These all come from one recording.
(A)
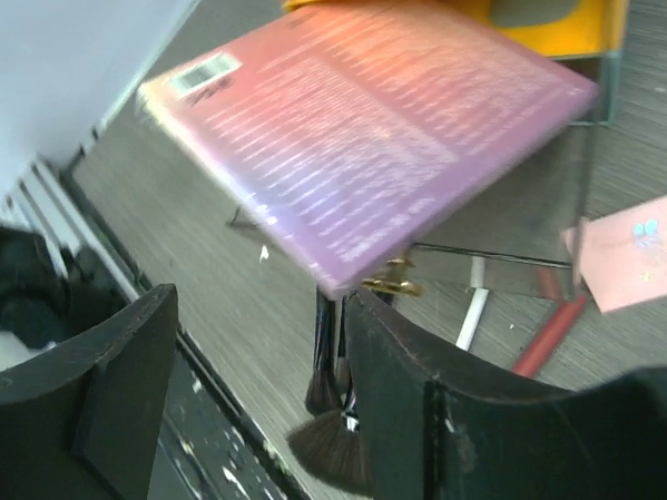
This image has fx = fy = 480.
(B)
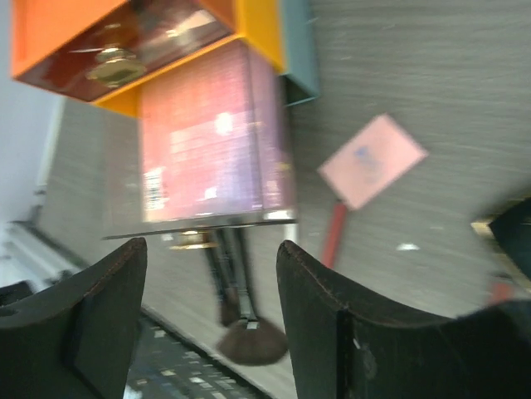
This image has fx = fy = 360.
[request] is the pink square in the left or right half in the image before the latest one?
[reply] Right
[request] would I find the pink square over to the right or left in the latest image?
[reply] Right
